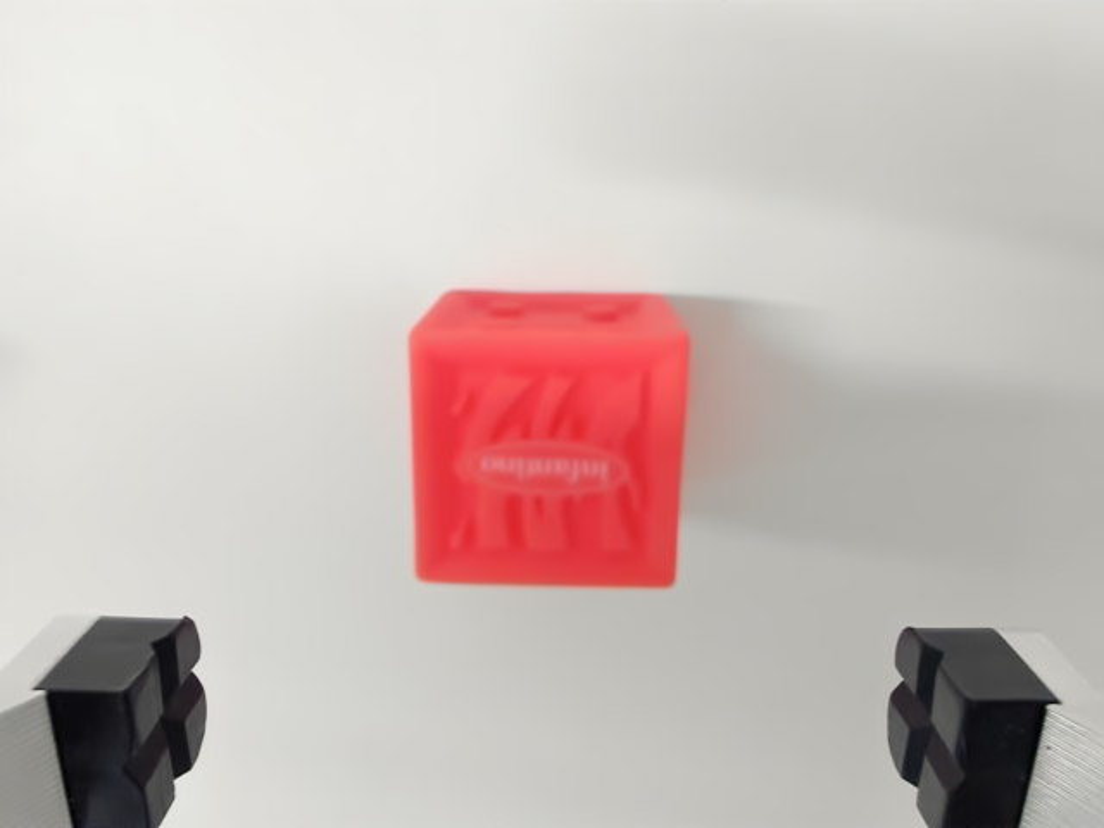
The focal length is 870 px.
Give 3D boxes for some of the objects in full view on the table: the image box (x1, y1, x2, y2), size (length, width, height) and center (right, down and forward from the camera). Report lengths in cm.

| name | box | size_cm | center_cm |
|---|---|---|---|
| red rubber block | [411, 292, 688, 586] | [5.4, 5.2, 5.3] | [0.0, 0.1, 19.7] |

